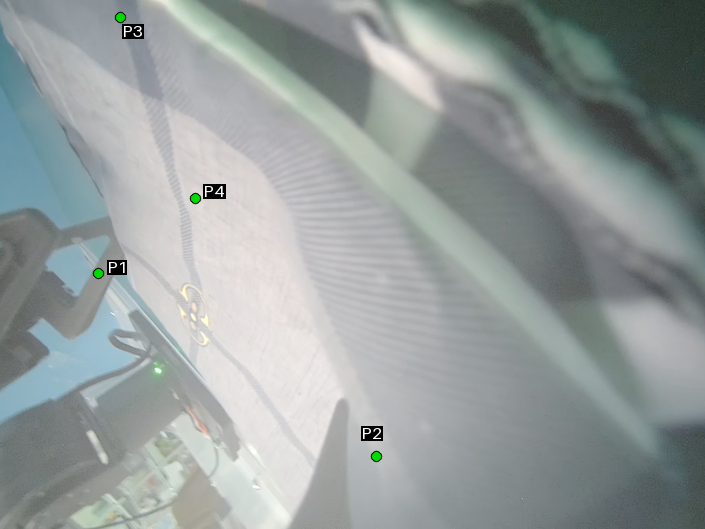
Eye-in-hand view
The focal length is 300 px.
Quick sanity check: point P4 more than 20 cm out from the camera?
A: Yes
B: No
B
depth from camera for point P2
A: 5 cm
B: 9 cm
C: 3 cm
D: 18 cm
B
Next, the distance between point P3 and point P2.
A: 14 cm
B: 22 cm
A
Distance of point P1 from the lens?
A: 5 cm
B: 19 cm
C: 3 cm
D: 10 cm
B
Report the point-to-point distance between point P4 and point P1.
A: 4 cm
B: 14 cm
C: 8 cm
B
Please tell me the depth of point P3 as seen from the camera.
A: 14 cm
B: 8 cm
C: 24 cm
B
